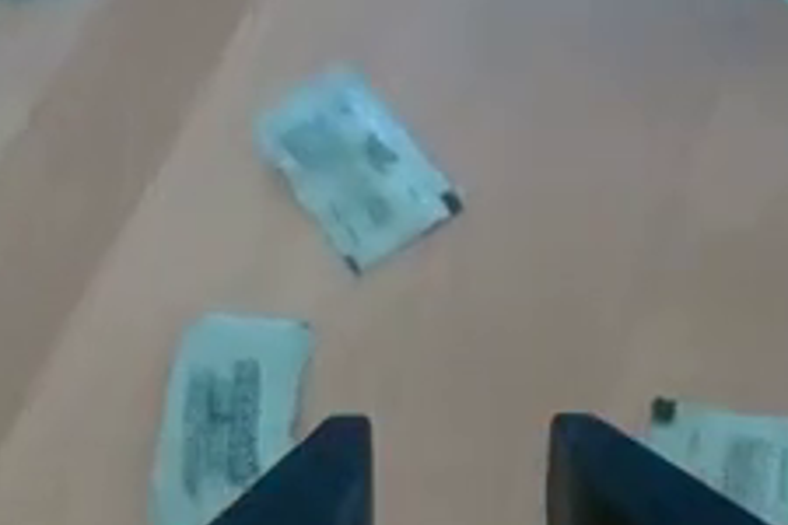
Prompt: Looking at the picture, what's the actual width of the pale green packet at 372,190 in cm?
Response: About 3 centimetres

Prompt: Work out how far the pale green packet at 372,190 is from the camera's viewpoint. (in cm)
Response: About 31 centimetres

